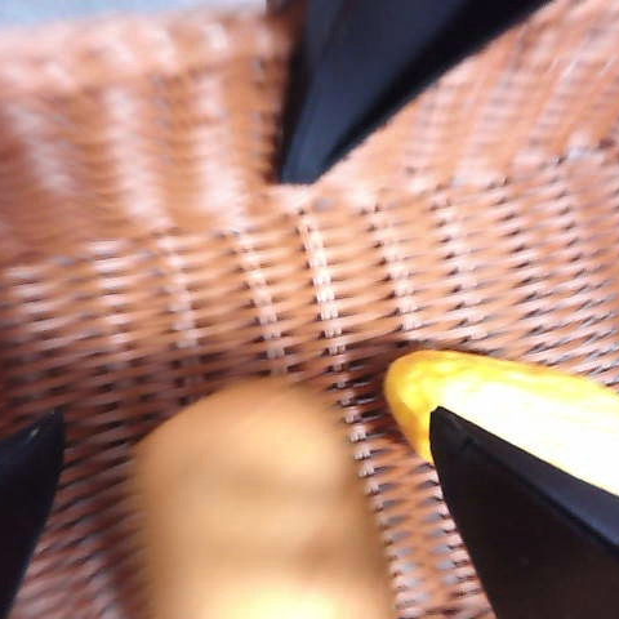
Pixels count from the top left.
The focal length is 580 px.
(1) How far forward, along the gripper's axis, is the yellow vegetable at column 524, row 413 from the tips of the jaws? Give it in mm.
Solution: 29mm
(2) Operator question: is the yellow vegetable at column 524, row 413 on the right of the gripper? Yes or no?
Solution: yes
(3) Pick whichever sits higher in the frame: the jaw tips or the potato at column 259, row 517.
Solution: the jaw tips
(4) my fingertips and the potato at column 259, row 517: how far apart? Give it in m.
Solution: 0.021m
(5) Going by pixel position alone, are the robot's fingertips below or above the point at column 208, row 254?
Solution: below
